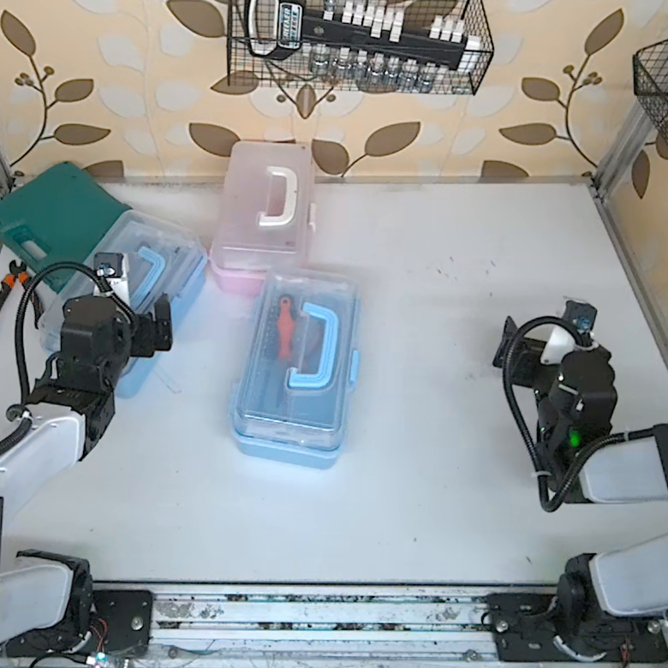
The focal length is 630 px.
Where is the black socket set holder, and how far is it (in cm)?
(342, 40), 87.2 cm
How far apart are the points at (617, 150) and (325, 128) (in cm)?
55.2
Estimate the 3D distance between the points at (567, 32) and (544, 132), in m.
0.212
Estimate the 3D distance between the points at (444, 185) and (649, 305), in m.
0.412
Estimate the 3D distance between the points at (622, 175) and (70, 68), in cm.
104.3
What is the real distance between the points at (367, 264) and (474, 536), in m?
0.454
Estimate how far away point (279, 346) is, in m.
0.912
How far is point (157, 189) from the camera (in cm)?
122.0
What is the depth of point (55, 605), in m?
0.625
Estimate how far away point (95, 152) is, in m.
1.209
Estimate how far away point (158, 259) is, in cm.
95.8
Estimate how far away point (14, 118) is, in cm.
115.8
